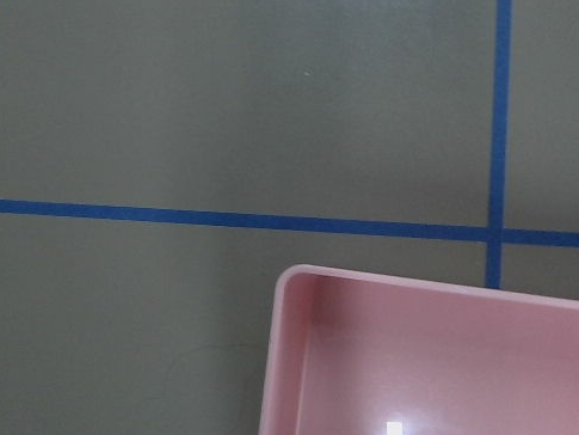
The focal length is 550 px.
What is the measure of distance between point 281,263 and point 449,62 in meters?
0.19

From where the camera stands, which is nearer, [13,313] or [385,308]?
[385,308]

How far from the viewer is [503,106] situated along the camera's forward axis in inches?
14.88

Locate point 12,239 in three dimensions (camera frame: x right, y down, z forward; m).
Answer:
(-0.215, 0.017, 0.433)

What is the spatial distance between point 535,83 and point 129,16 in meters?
0.30

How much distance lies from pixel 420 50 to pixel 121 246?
0.26 m

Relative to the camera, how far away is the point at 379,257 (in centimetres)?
39.0

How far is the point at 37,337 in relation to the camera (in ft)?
1.41

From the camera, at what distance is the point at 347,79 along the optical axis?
394 mm

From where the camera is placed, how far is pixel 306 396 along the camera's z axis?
0.39 metres

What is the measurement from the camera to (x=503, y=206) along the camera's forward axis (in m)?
0.38

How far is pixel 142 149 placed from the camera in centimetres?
41.7

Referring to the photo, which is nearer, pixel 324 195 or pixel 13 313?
pixel 324 195

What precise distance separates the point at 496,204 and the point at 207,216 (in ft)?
0.67

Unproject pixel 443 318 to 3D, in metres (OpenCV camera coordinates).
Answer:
(0.106, 0.069, 0.380)

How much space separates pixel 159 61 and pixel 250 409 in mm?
266

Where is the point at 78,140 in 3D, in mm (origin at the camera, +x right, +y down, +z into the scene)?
(-163, -59, 425)

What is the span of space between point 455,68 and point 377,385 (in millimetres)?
227

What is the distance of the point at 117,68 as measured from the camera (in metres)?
0.42

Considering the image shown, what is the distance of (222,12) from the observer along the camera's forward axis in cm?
40.9

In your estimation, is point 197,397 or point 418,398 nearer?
point 418,398
